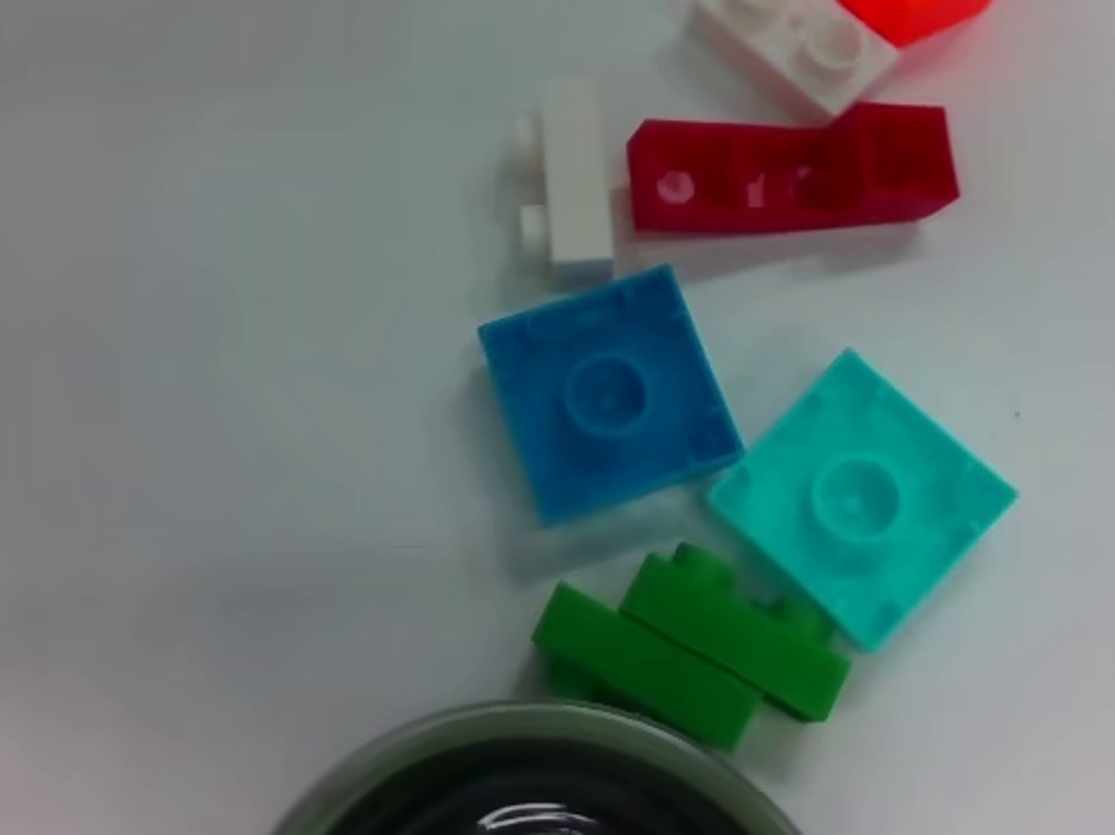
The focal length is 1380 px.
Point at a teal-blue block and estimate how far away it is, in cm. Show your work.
Position in the image: (861, 499)
Edge pixels: (779, 423), (945, 575)
Apparent size = √((945 - 779)² + (575 - 423)²) = 225 px
True size ≈ 3.1 cm
Depth = focal length × true size / apparent size = 1380 × 3.1 / 225 = 19.0 cm
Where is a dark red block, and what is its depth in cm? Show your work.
Position in the image: (881, 164)
Edge pixels: (632, 184), (952, 156)
Apparent size = √((952 - 632)² + (184 - 156)²) = 321 px
True size ≈ 4.9 cm
Depth = focal length × true size / apparent size = 1380 × 4.9 / 321 = 21.1 cm
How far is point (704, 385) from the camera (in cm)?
20.7
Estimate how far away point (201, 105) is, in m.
0.237
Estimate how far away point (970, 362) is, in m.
0.217
